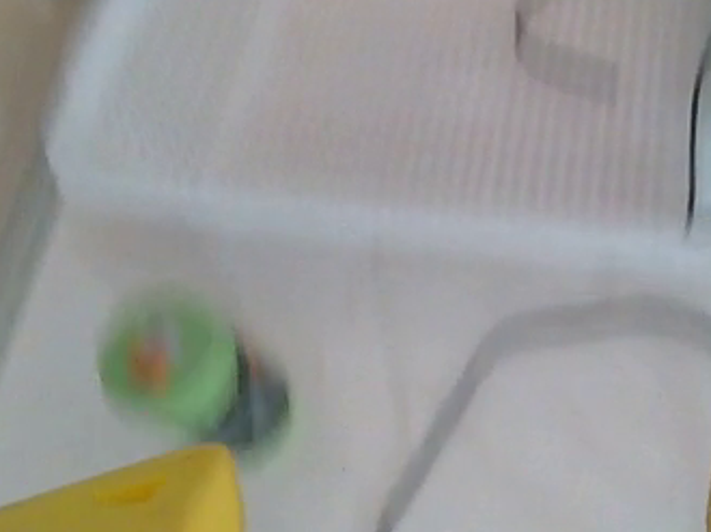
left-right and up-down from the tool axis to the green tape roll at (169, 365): left 11.8 centimetres and down 14.0 centimetres
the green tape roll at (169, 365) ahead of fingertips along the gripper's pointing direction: 19.7 centimetres
